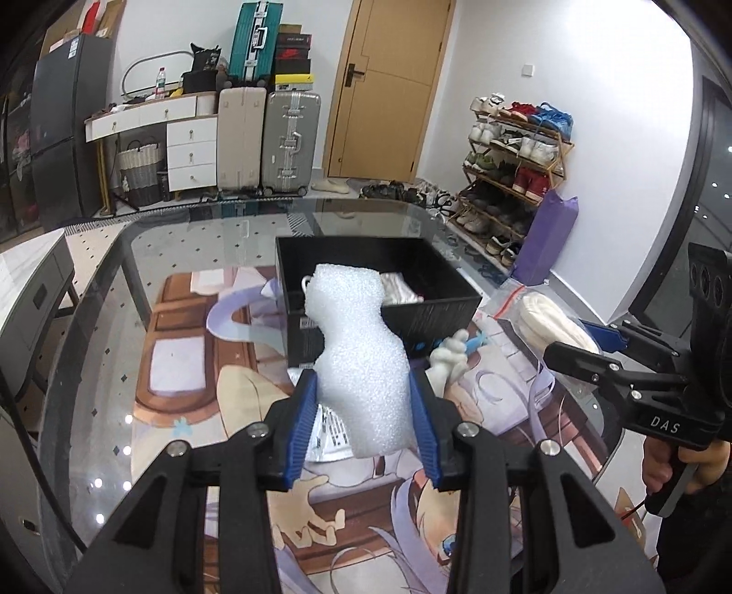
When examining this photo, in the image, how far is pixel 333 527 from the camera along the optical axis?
5.58 inches

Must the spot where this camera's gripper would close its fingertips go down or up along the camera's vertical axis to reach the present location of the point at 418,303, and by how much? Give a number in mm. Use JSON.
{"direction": "up", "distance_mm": 35}

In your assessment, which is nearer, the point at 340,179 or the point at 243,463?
the point at 243,463

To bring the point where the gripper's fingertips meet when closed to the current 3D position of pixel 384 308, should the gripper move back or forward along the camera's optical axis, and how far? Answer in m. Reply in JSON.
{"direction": "forward", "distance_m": 0.083}

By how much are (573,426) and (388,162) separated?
2.651m

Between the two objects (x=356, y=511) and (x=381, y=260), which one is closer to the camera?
(x=356, y=511)

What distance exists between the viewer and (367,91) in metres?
1.876

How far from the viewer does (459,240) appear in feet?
1.886

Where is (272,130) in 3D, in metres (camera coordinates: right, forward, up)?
(-0.581, 1.469, 1.102)

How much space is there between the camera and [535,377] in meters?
0.281

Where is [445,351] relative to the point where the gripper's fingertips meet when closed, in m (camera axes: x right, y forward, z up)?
(0.075, 0.117, -0.008)

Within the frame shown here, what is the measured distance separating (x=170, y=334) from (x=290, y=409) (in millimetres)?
225

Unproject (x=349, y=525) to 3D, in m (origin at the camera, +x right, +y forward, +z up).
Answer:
(-0.010, 0.145, -0.148)

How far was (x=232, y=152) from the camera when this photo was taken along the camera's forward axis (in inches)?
57.95

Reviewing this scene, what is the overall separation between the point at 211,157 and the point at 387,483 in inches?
76.32

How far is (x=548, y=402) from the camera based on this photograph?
252mm

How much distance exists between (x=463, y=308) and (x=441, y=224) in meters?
0.416

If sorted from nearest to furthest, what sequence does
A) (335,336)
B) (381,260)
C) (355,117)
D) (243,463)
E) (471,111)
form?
1. (243,463)
2. (335,336)
3. (381,260)
4. (471,111)
5. (355,117)

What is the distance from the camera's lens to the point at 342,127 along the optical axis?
6.727 ft

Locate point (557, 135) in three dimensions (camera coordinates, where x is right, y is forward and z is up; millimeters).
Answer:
(1019, 1026, 891)

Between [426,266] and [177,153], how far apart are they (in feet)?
6.078

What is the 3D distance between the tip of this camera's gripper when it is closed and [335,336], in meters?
0.026

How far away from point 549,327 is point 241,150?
190.3cm

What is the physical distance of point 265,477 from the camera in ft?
0.206

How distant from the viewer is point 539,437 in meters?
0.216

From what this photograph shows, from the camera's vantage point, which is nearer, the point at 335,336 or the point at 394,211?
the point at 335,336

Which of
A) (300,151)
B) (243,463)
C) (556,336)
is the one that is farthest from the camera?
(300,151)
